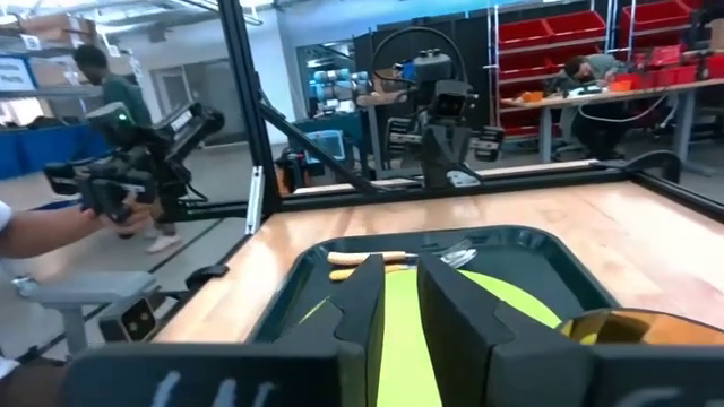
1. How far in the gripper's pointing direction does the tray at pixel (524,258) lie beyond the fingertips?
0.310 m
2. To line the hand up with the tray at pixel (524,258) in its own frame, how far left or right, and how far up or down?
right 0.191 m, down 0.168 m
